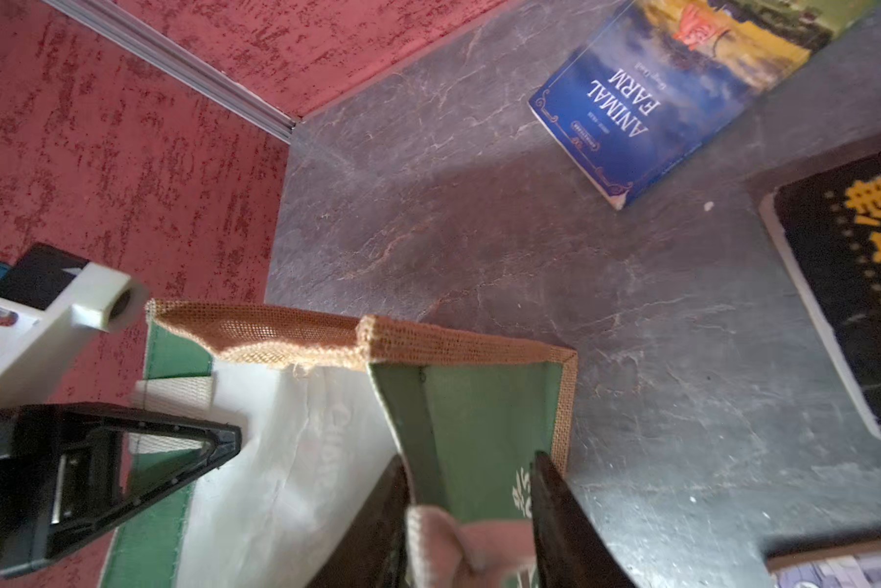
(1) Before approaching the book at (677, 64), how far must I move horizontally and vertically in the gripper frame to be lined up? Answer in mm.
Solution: 180 mm to the right, 122 mm up
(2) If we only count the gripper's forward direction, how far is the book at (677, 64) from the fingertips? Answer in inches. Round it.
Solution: 11 in
